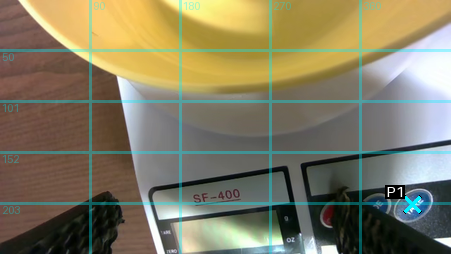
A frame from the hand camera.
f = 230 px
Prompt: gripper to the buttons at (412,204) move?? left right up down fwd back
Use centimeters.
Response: Right: 7.6 centimeters, up: 0.4 centimeters, back: 0.2 centimeters

